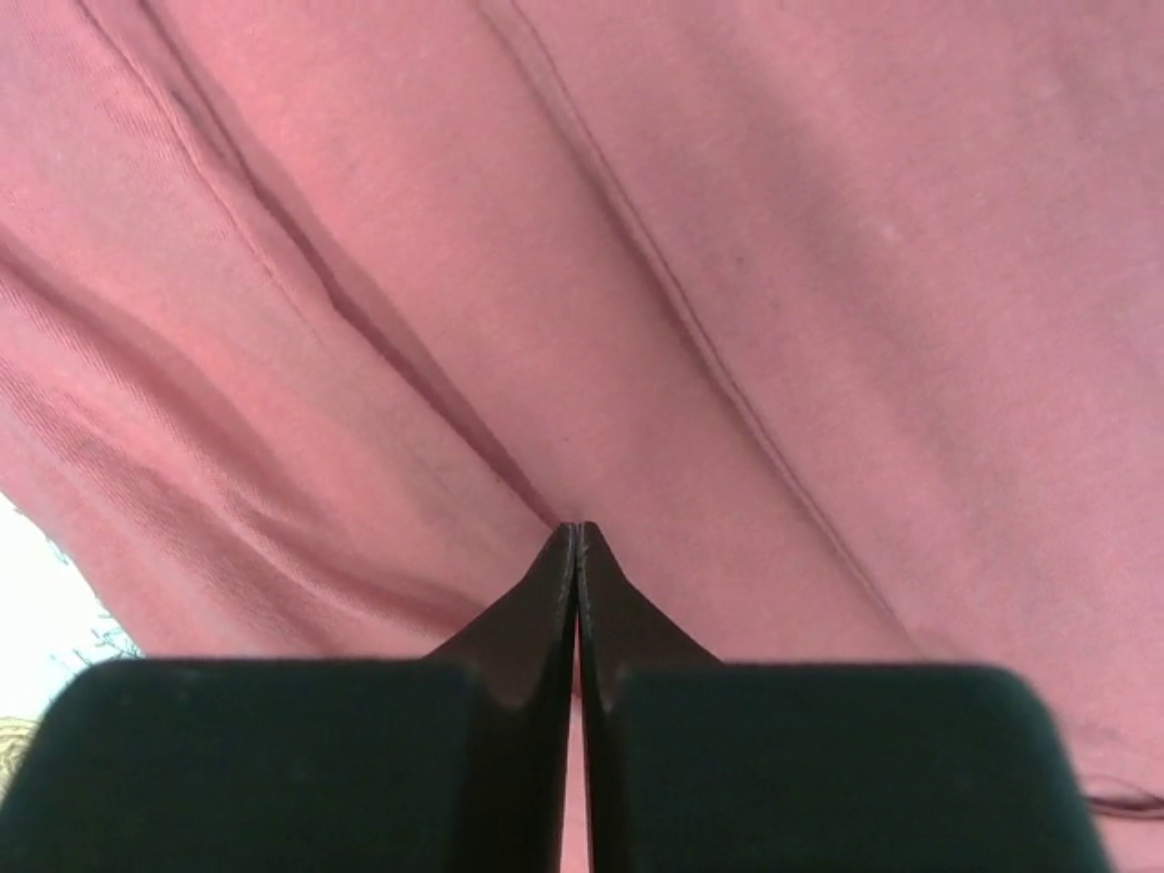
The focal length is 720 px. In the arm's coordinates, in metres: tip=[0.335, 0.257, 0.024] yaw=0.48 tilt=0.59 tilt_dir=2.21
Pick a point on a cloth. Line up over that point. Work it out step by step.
Cloth: at (777, 290)
Going straight down, the gripper lands at: (578, 528)
Offset right in the image ≈ 0.038 m
Offset up in the image ≈ 0.050 m
Image right, in the arm's axes = (cos(yaw), sin(yaw)) = (cos(0.48), sin(0.48)) = (0.887, 0.462)
Image up, in the arm's axes = (-sin(yaw), cos(yaw)) = (-0.462, 0.887)
Move = offset right × image right + offset up × image up = 0.038 × (0.887, 0.462) + 0.050 × (-0.462, 0.887) = (0.011, 0.062) m
Target = tip + move = (0.335, 0.257) + (0.011, 0.062) = (0.346, 0.319) m
Length of the move = √(0.011² + 0.062²) = 0.063 m
Already lined up (within 0.02 m)? 0.063 ≥ 0.02, so no
